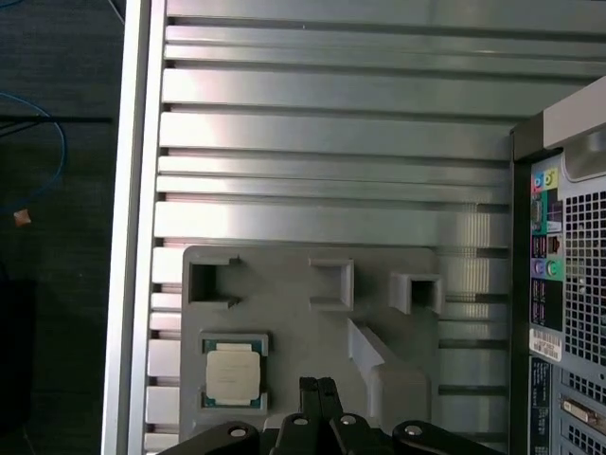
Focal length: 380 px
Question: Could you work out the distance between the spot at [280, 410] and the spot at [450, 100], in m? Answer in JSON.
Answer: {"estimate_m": 0.306}

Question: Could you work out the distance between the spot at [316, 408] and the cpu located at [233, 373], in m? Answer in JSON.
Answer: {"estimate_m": 0.194}

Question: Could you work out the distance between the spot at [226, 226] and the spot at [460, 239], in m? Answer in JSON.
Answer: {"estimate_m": 0.204}

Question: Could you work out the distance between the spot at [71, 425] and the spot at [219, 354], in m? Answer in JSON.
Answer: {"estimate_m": 1.172}

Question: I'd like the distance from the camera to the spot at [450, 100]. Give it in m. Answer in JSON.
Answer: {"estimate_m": 0.330}

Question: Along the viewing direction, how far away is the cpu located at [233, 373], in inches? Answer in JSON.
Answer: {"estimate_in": 11.8}

